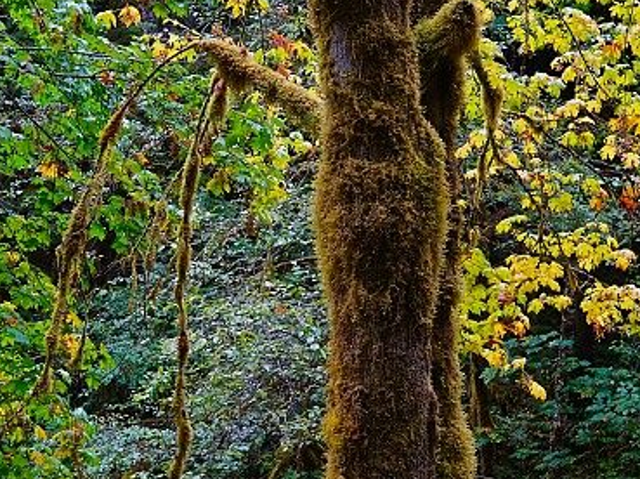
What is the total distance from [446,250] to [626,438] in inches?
367

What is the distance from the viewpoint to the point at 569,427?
38.3ft

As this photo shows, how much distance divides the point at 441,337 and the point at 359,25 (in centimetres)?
91

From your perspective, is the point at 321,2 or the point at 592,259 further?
the point at 592,259

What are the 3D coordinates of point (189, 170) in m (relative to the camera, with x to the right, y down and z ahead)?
(-0.44, -0.23, 3.60)

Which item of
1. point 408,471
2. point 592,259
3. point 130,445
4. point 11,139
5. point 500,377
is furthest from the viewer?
point 500,377

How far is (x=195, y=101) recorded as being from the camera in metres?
5.67

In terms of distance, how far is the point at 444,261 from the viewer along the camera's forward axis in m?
3.04

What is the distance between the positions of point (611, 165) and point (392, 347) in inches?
280

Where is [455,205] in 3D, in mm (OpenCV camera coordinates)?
(445, -110, 3489)

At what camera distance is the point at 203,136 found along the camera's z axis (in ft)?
11.6

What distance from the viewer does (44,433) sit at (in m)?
5.79

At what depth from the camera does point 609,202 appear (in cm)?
914

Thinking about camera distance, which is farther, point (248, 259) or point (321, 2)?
point (248, 259)

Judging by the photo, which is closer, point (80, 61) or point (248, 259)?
point (80, 61)

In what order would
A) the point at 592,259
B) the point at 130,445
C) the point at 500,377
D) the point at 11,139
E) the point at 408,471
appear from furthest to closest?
the point at 500,377 → the point at 130,445 → the point at 592,259 → the point at 11,139 → the point at 408,471

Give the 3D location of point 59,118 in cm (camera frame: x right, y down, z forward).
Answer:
(-135, -63, 561)

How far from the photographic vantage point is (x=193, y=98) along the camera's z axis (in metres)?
5.66

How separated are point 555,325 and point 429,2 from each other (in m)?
11.3

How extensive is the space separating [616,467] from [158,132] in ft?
27.3

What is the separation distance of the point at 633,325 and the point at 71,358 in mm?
4028

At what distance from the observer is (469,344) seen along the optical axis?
262 inches

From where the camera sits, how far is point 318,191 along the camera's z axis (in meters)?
2.63
